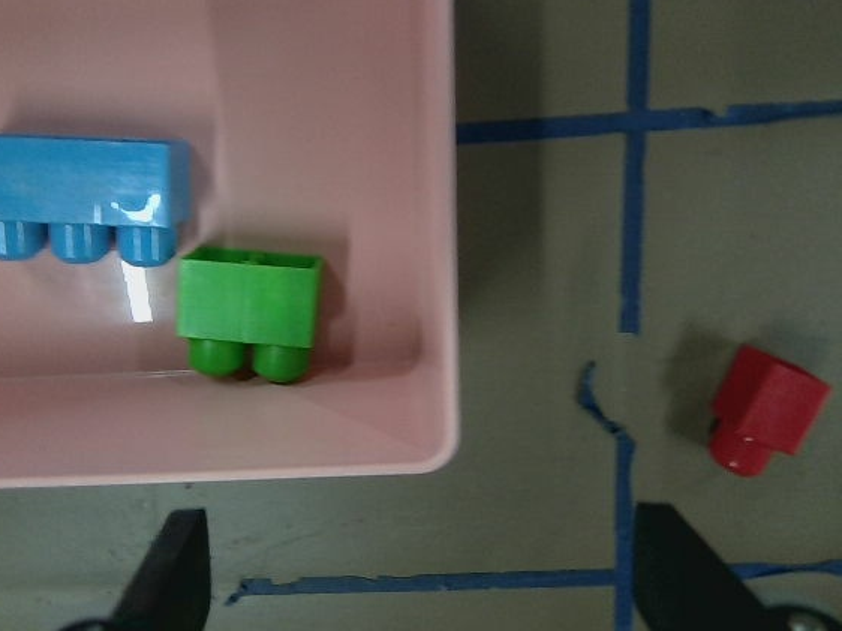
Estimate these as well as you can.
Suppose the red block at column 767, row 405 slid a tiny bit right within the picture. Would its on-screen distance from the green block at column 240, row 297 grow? yes
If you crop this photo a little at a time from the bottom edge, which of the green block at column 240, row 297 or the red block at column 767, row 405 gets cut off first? the red block
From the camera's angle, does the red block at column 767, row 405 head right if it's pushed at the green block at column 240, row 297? no
